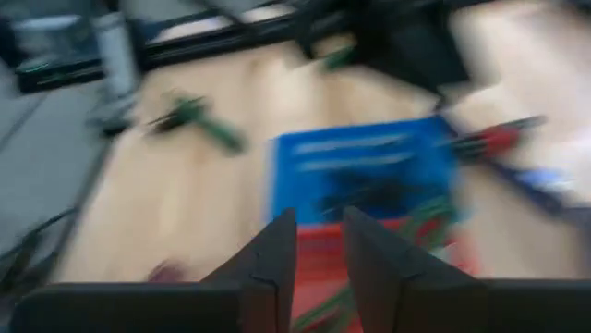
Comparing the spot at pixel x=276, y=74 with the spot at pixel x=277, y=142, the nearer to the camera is the spot at pixel x=277, y=142.
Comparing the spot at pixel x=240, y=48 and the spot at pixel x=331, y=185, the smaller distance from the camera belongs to the spot at pixel x=331, y=185.
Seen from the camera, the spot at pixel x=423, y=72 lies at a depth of 19.3 cm.
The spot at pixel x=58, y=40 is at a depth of 57.3 cm.
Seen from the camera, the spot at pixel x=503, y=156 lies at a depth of 30.5 cm.
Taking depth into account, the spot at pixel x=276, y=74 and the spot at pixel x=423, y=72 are 32.4 cm apart.
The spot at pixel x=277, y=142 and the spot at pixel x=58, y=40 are 56.2 cm apart.
